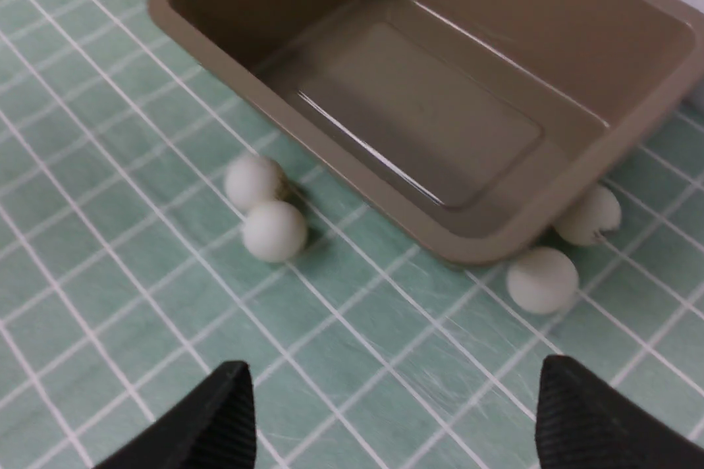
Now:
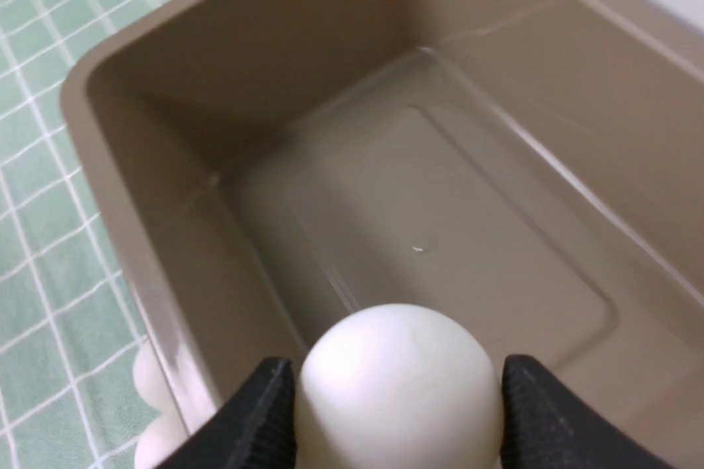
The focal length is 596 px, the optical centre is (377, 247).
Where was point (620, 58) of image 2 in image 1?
out of view
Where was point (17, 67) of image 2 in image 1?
out of view
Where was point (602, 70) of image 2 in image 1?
out of view
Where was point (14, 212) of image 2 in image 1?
out of view
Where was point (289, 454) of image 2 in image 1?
on the gripper
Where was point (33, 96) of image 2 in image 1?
out of view
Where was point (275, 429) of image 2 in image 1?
on the gripper
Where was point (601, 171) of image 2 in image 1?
out of view
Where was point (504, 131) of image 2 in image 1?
out of view
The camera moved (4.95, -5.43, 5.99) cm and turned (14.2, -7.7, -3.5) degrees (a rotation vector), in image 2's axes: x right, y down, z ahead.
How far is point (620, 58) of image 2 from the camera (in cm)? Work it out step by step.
Match in image 1: out of view, so can't triangulate
Depth by eye: about 25.3 cm
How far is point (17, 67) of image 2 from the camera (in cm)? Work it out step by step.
Match in image 1: out of view, so can't triangulate
Depth by eye: about 48.5 cm
